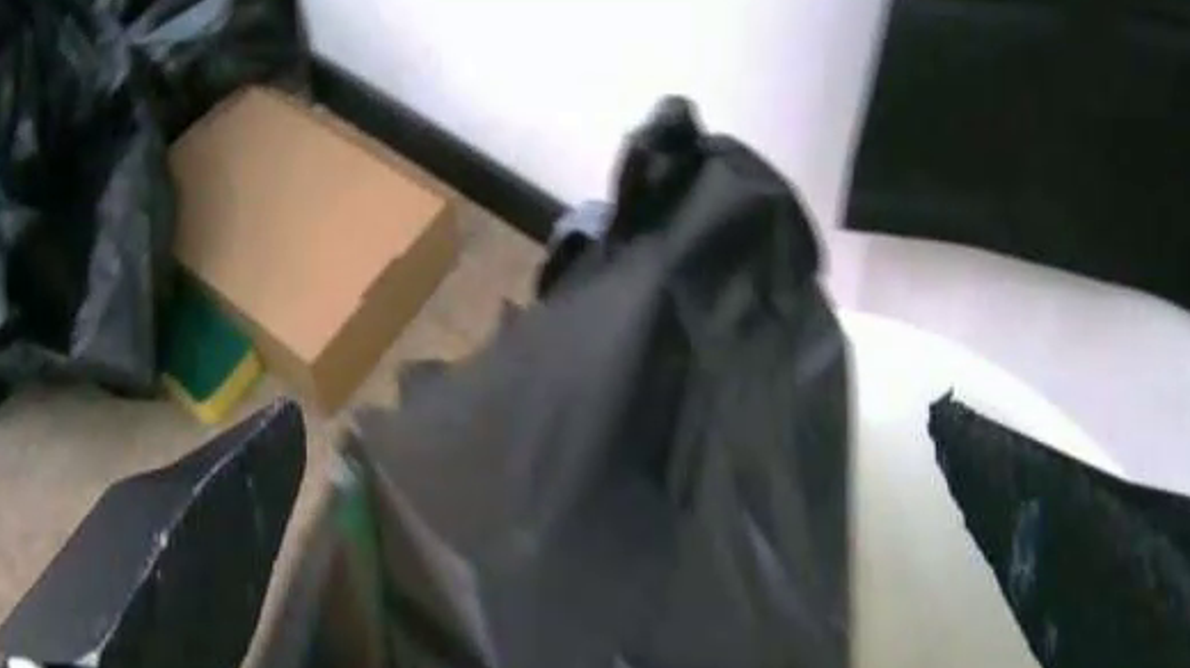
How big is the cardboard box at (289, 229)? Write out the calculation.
Actual size ≈ 28.9 cm
Endpoints: (177, 142), (408, 322)
Size in pixels = √((408 - 177)² + (322 - 142)²) = 293 px
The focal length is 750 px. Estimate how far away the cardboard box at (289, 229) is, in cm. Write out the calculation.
Depth = focal length · actual size / size in pixels = 750 · 28.9 / 293 = 74.0 cm
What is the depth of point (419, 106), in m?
0.79
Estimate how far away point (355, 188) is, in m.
0.72
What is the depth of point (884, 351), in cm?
33.0
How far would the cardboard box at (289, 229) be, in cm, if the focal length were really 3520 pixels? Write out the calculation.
Depth = focal length · actual size / size in pixels = 3520 · 28.9 / 293 = 347.2 cm
